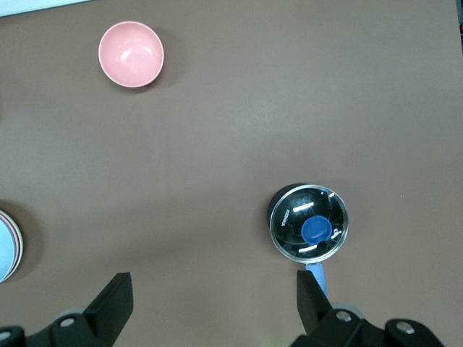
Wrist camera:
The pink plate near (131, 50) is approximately 136 mm in width.
